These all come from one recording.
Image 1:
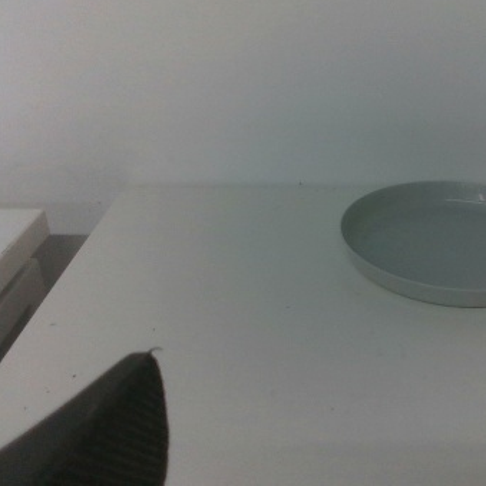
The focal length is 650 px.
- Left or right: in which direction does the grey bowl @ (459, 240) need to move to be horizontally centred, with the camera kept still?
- left
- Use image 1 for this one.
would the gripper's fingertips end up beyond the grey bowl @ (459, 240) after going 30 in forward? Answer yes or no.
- yes
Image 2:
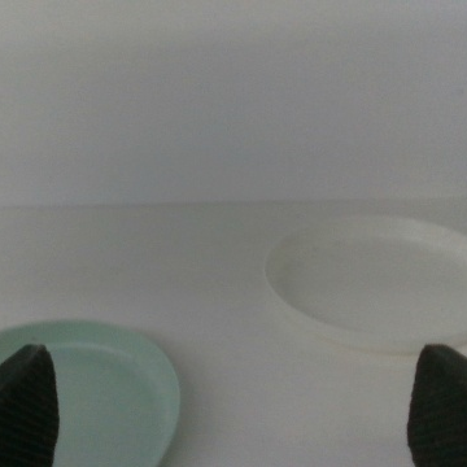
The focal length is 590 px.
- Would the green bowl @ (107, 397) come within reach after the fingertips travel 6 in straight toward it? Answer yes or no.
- no
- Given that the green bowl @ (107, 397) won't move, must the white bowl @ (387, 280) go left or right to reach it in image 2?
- left
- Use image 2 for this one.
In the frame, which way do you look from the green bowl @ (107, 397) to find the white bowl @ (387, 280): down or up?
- up
